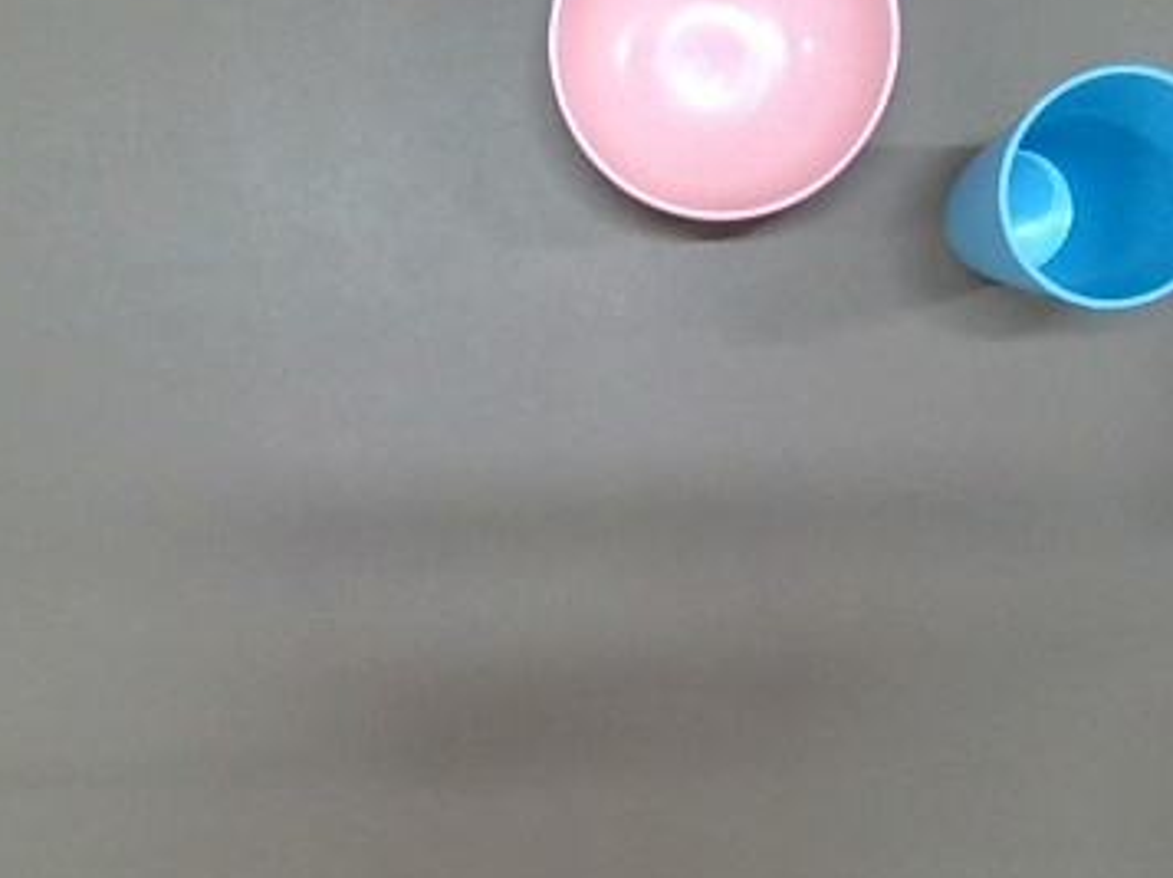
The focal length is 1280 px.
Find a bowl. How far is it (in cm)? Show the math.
Location: (724, 8)
Endpoints: (550, 39), (898, 39)
Size in the image = 898 - 550 = 348 px
Real size: about 13.3 cm
Depth = focal length * real size / size in the image = 1280 * 13.3 / 348 = 48.9 cm
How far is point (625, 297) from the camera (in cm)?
55.1
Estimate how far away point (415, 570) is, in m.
0.573
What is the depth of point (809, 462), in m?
0.560
